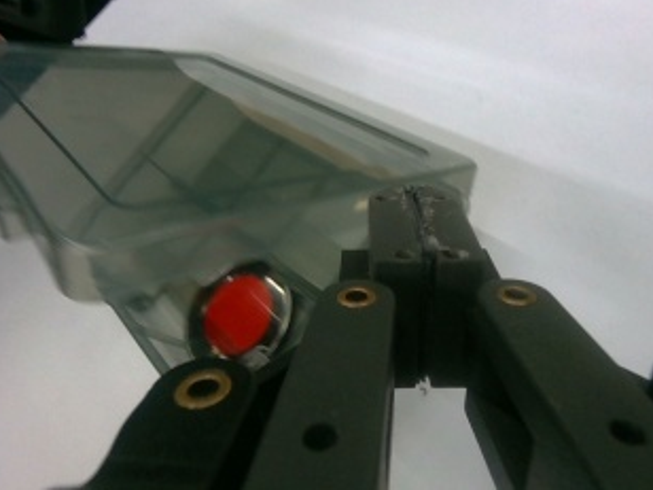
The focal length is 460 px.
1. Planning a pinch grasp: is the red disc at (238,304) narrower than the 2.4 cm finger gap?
no
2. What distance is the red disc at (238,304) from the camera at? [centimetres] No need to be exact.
23 cm
